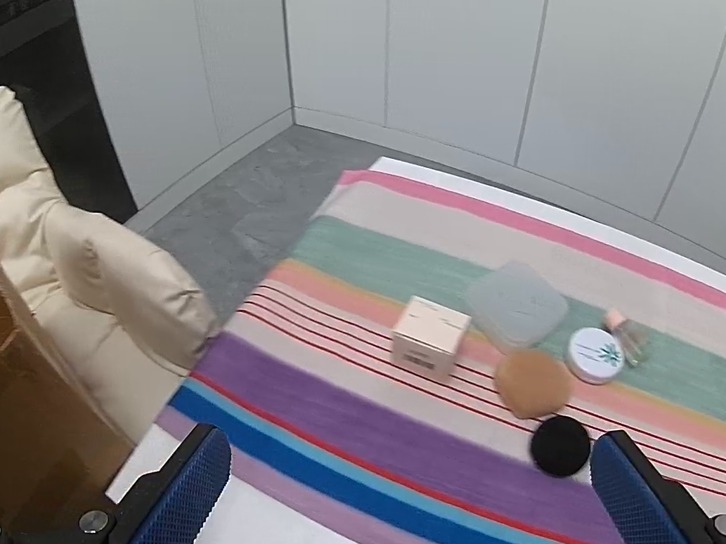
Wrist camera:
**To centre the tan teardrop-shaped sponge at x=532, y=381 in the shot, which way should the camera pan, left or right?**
right

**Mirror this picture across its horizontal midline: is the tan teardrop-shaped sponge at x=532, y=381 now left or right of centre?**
right

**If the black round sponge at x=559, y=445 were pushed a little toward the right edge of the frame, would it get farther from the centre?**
yes

